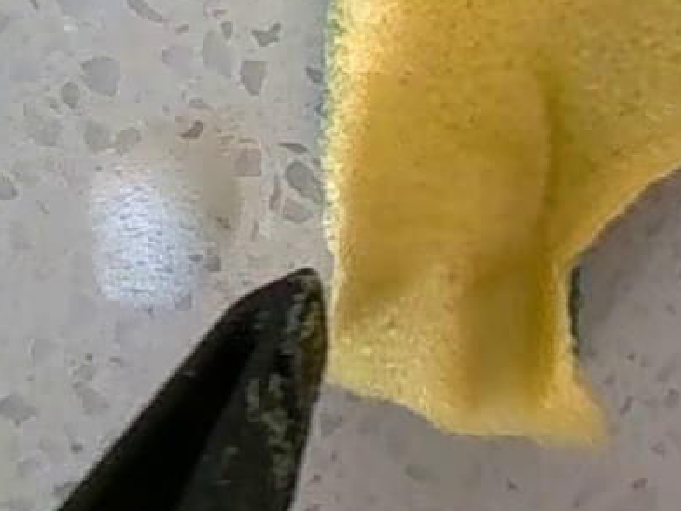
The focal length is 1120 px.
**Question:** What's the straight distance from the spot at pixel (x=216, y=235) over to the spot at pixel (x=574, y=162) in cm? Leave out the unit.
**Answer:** 4.6

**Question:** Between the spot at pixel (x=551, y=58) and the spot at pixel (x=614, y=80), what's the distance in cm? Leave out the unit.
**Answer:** 0.9

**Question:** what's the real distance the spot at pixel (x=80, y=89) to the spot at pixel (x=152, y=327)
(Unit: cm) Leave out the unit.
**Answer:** 3.0

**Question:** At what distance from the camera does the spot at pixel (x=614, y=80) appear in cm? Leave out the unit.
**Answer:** 14.1

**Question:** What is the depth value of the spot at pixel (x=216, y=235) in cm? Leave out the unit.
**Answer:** 14.7

